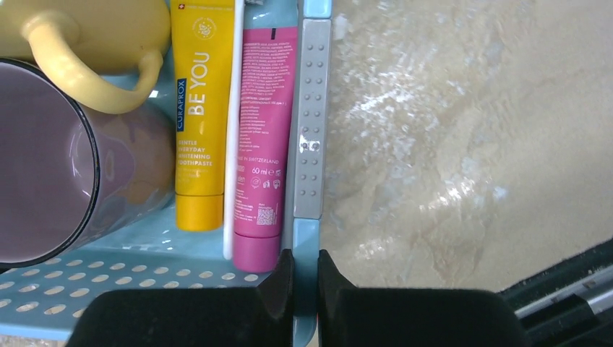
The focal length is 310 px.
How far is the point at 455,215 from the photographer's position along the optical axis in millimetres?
209

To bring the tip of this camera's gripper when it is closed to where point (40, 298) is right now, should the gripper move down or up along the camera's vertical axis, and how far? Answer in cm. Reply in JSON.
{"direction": "down", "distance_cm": 2.7}

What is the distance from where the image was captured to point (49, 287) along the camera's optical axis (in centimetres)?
17.1

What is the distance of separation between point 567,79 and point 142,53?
25.3cm

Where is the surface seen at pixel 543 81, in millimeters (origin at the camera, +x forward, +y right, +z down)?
(195, 146, -61)

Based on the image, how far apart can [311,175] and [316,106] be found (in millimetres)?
26

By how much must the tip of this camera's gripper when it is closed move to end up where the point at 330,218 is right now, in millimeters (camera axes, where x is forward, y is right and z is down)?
(68, 15, -8)

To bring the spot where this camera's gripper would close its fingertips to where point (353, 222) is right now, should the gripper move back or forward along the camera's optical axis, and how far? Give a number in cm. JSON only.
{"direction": "forward", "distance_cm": 6.7}

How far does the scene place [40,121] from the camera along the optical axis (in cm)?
17.2

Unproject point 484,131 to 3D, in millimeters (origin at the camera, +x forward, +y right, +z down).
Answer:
(201, 111, -29)

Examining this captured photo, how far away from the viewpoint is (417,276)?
0.705 ft

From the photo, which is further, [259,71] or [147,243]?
[147,243]

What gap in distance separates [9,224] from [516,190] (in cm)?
28.5

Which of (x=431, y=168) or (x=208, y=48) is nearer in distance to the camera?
(x=208, y=48)

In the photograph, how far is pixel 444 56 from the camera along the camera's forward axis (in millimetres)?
198

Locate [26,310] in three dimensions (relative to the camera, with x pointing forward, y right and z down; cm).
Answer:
(15.4, -14.2, 6.6)

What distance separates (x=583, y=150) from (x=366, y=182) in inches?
5.49

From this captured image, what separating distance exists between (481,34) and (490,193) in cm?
10.1

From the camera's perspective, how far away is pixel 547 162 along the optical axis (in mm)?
201

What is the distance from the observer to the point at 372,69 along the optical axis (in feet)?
0.661

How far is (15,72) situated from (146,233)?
0.391ft

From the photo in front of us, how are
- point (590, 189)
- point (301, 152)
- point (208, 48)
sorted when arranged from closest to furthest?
1. point (301, 152)
2. point (208, 48)
3. point (590, 189)

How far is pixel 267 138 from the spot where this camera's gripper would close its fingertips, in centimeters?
7.2

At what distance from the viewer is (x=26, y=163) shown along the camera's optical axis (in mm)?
168

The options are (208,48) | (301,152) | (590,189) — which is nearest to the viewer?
(301,152)

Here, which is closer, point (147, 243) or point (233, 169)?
point (233, 169)

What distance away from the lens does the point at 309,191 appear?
124 millimetres
